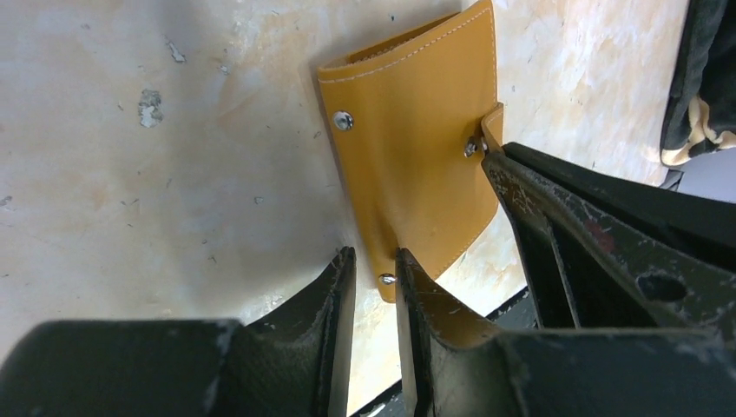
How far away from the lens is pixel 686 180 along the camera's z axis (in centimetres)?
56.4

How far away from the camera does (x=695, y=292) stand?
82 millimetres

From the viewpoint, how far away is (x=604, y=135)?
0.984 feet

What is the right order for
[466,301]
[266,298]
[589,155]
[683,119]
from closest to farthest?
[266,298], [466,301], [589,155], [683,119]

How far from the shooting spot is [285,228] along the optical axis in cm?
12.9

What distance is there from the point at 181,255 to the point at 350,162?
0.060 metres

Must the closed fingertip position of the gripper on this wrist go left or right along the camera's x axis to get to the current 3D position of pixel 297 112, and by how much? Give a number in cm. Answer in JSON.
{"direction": "left", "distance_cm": 2.4}

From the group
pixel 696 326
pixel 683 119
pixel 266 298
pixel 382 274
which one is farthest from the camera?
pixel 683 119

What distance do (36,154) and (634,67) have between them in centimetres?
36.6

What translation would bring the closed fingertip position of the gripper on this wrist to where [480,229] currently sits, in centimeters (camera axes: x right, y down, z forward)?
(5.4, -0.9, 4.0)

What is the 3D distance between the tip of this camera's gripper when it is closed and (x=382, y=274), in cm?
1.4

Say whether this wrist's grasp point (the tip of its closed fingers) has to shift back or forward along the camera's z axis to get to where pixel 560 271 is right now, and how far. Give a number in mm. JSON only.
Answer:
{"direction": "back", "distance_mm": 26}

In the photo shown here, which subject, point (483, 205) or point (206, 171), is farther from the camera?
point (483, 205)

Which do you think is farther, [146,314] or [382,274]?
[382,274]

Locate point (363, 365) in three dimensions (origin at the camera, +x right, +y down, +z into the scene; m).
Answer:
(-0.005, 0.078, 0.187)

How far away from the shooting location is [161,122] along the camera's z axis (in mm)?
94

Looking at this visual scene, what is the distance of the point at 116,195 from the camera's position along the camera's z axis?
92mm

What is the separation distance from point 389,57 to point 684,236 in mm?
95

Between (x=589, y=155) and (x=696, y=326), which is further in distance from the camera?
(x=589, y=155)

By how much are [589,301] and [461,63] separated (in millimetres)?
93

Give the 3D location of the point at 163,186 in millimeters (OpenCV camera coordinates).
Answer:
(-56, -6, 99)

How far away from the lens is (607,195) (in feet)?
0.363

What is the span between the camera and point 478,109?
156mm

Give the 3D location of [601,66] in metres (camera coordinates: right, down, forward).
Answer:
(0.155, -0.097, 0.253)

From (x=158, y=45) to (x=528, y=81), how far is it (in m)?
0.175

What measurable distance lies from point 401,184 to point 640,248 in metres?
0.076

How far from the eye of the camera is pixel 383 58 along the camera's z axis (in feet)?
0.377
